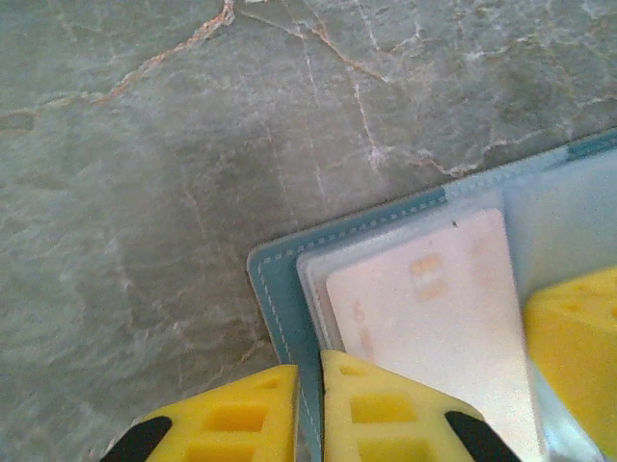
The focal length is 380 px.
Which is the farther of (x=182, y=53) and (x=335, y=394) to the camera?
(x=182, y=53)

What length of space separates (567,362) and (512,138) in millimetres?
64

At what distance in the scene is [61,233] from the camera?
92 mm

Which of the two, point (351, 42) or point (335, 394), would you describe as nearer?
point (335, 394)

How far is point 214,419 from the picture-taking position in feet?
0.235

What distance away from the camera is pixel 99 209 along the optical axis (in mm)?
92

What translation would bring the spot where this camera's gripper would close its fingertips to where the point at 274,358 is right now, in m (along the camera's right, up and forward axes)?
(-0.010, -0.001, 0.015)

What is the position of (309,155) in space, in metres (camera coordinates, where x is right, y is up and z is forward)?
(0.002, 0.020, 0.101)

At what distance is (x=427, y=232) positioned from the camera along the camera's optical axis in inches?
4.07

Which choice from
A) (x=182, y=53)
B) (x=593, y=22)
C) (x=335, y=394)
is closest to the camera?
(x=335, y=394)

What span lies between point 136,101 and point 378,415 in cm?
8.8

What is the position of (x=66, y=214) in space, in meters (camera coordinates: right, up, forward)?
(-0.058, 0.004, 0.091)

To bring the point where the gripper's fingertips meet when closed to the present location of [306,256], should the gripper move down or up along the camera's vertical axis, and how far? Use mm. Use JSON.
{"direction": "up", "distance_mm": 28}

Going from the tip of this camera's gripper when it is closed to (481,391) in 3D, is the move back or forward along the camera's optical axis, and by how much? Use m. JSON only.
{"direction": "forward", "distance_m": 0.017}

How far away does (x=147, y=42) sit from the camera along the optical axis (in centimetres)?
8.9

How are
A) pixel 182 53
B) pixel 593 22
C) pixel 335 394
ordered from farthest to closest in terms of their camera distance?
pixel 593 22, pixel 182 53, pixel 335 394

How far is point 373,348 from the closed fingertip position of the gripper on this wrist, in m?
0.020

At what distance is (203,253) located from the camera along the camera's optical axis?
9.9cm

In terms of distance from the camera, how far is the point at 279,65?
95 millimetres

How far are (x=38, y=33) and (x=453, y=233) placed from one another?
11.2 cm

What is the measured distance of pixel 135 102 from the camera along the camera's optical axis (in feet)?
0.296

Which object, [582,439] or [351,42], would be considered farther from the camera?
[582,439]

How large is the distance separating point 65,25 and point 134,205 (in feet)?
0.140

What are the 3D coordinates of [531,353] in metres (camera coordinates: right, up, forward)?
(0.068, -0.037, 0.113)

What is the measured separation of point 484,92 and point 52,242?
0.122m

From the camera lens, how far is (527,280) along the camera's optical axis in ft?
0.376

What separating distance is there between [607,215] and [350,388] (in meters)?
0.105
